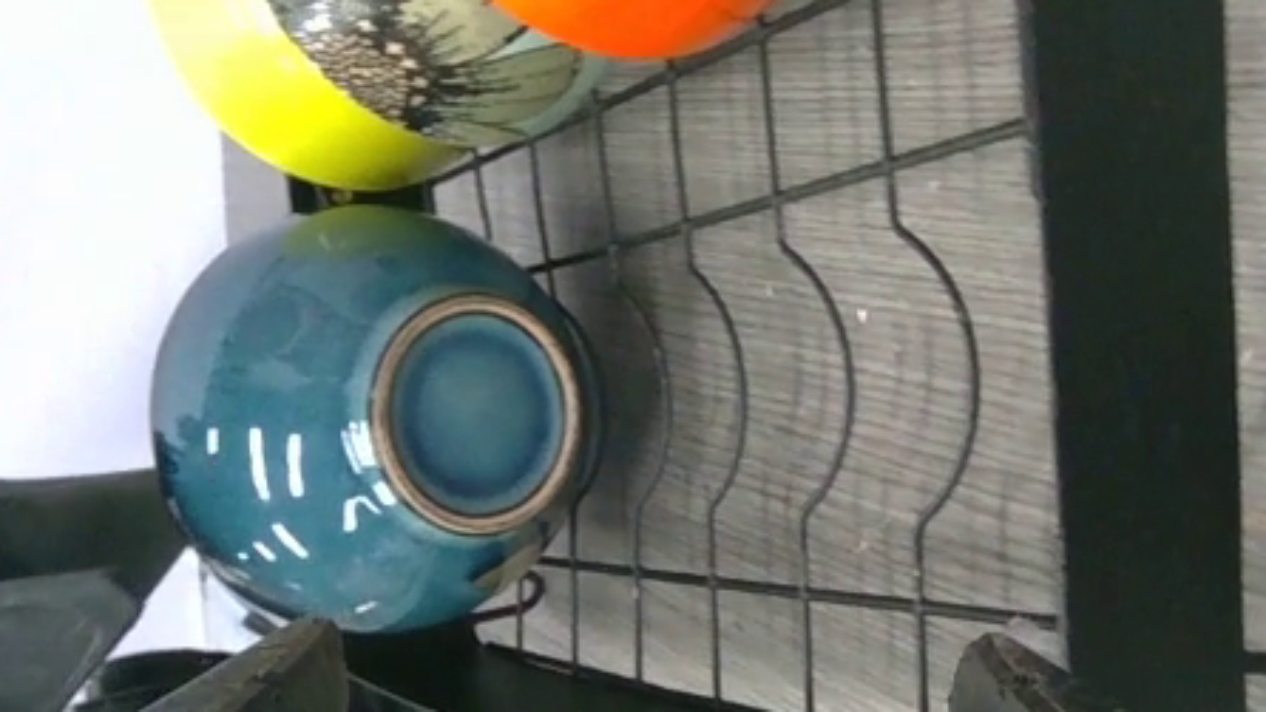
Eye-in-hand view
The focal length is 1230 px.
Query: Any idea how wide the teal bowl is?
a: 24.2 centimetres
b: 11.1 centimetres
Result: b
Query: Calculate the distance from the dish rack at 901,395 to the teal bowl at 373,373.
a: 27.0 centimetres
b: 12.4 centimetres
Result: b
